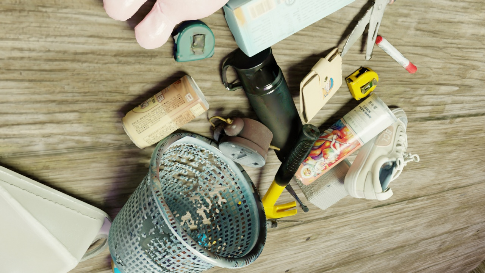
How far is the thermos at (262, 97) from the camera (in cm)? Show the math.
Opposite edges: (236, 49), (286, 156)
Physical size across the view ~ 19.9 cm
Size in pixels = sqrt((286 - 236)**2 + (156 - 49)**2) = 118 px
Focal length ~ 350 px
Depth = focal length * physical size / size in pixels = 350 * 19.9 / 118 = 59.0 cm
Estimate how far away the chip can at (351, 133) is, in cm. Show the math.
Opposite edges: (295, 176), (386, 105)
Physical size across the view ~ 23.0 cm
Size in pixels = sqrt((386 - 295)**2 + (176 - 105)**2) = 115 px
Depth = focal length * physical size / size in pixels = 350 * 23.0 / 115 = 70.0 cm
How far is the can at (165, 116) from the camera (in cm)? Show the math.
Opposite edges: (128, 136), (200, 89)
Physical size across the view ~ 12.4 cm
Size in pixels = sqrt((200 - 128)**2 + (136 - 89)**2) = 86 px
Depth = focal length * physical size / size in pixels = 350 * 12.4 / 86 = 50.5 cm
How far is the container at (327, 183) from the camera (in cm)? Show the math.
Opposite edges: (297, 183), (351, 164)
Physical size across the view ~ 12.6 cm
Size in pixels = sqrt((351 - 297)**2 + (183 - 164)**2) = 57 px
Depth = focal length * physical size / size in pixels = 350 * 12.6 / 57 = 77.4 cm
